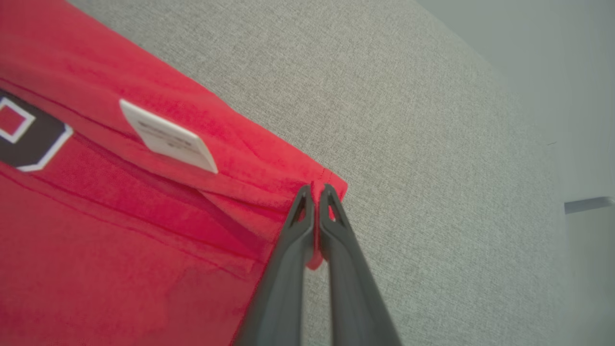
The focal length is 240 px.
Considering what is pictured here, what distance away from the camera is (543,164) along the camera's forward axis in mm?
290

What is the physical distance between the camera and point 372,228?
0.549ft

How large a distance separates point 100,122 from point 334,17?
19.4 cm

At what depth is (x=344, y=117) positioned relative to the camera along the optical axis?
0.182 metres

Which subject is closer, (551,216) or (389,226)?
(389,226)

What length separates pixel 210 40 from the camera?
157mm

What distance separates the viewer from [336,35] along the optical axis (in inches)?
7.97

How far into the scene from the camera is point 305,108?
171 millimetres

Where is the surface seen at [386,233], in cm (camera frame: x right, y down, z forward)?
(5.7, 4.4, 17.0)

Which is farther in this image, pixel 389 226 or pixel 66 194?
pixel 389 226

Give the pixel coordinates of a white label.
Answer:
(168, 137)

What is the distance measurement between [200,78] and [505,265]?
0.956ft

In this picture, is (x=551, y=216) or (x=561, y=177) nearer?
(x=551, y=216)

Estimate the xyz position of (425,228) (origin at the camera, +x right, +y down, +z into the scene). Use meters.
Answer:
(0.093, 0.044, 0.184)

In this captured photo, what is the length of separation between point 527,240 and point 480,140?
111 mm

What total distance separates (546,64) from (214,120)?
636 millimetres

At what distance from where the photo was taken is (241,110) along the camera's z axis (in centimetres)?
15.3

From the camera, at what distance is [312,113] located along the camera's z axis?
0.564 feet
